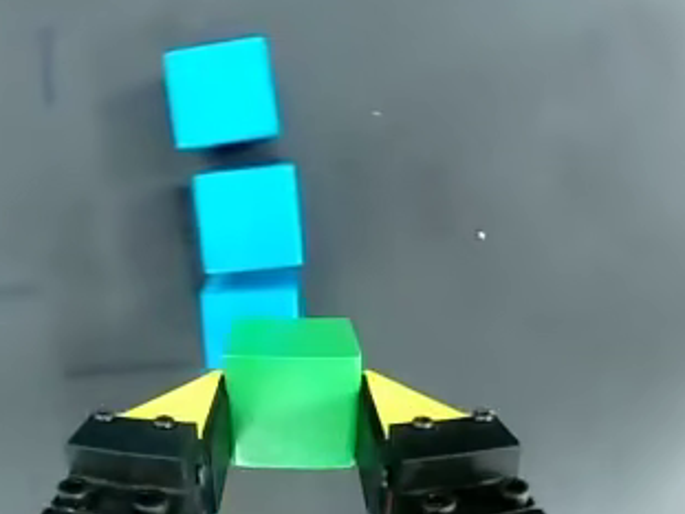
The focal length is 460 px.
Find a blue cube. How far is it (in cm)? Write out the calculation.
Location: (219, 82)
Opposite edges: (168, 101), (275, 86)
Apparent size = √((275 − 168)² + (101 − 86)²) = 108 px
True size ≈ 3.2 cm
Depth = focal length × true size ÷ apparent size = 460 × 3.2 ÷ 108 = 13.6 cm
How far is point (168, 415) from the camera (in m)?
0.08
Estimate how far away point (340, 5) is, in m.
0.16
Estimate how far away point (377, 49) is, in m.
0.16
